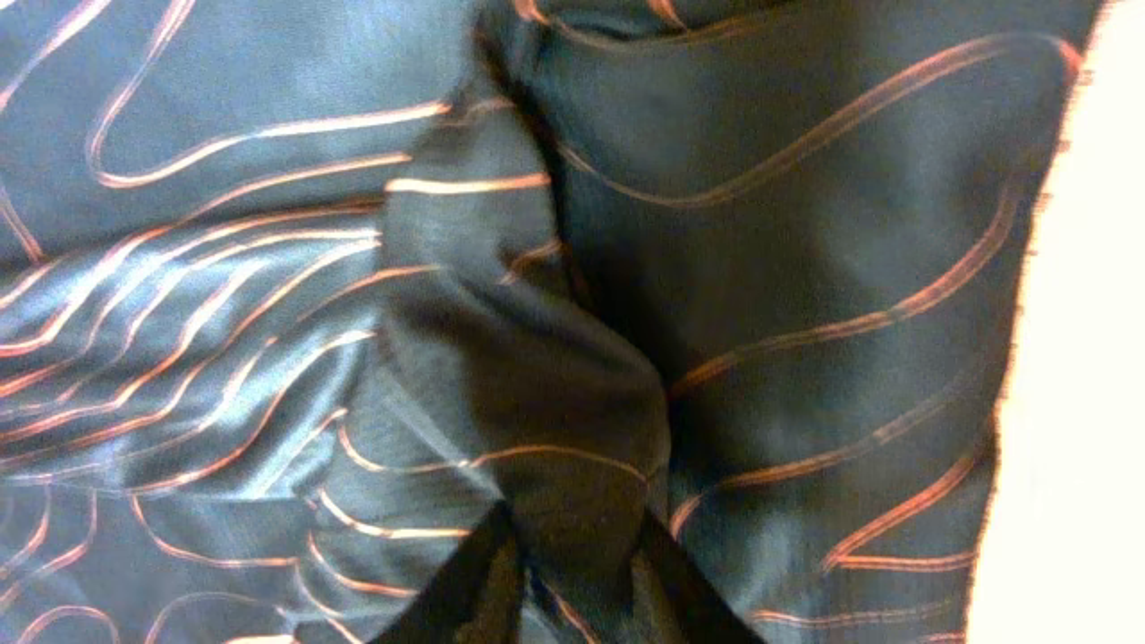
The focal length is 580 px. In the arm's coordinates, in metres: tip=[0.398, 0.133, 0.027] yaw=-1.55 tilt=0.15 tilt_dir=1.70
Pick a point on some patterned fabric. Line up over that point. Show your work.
Patterned fabric: pixel (562, 258)
Where the gripper would land: (566, 532)
Gap right in the image ≈ -0.004 m
Gap up in the image ≈ 0.040 m
Image right, in the arm's axes = (cos(yaw), sin(yaw)) = (cos(-1.55), sin(-1.55)) = (0.021, -1.000)
Image up, in the arm's axes = (-sin(yaw), cos(yaw)) = (1.000, 0.021)
Move = gap right * image right + gap up * image up = -0.004 * (0.021, -1.000) + 0.040 * (1.000, 0.021) = (0.040, 0.005) m
Target = tip + move = (0.398, 0.133) + (0.040, 0.005) = (0.438, 0.138) m
Distance to move = sqrt(0.040^2 + 0.005^2) = 0.040 m
Already lined up (within 0.02 m)? 0.040 >= 0.02, so no
